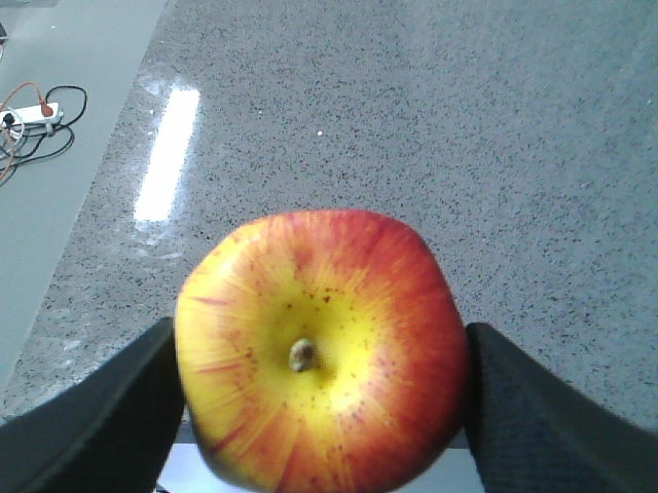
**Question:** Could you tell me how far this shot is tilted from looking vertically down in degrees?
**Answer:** 37

